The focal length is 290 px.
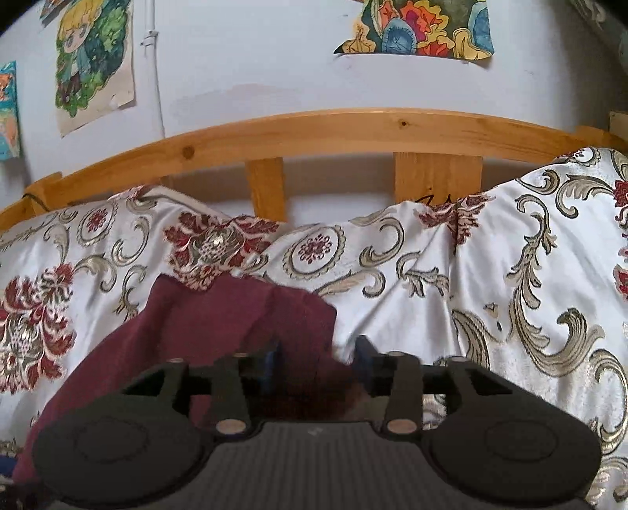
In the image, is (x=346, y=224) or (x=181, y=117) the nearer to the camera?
(x=346, y=224)

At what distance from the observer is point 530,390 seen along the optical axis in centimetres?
14.7

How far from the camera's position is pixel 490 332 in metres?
0.180

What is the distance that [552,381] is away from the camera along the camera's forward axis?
0.142 meters

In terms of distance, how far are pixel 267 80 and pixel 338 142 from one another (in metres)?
0.157

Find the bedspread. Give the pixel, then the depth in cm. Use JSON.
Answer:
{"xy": [491, 283], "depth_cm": 20.8}

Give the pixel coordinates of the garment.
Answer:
(236, 314)

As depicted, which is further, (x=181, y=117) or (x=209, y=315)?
(x=181, y=117)

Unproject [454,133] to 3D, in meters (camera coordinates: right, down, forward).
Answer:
(0.164, -0.167, 0.293)

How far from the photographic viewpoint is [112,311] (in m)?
0.279

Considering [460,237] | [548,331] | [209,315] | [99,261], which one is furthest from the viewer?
[99,261]

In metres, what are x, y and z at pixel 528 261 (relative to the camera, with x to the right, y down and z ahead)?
(0.179, -0.010, 0.200)

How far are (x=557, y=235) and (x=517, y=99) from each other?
0.265 metres

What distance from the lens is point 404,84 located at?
328mm

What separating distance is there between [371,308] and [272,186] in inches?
8.64

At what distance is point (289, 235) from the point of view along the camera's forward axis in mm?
344

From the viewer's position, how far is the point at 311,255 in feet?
1.009

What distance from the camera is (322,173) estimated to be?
1.223 feet

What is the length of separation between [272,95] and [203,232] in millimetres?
218

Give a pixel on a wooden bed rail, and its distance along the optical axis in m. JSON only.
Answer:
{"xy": [314, 130], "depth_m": 0.319}
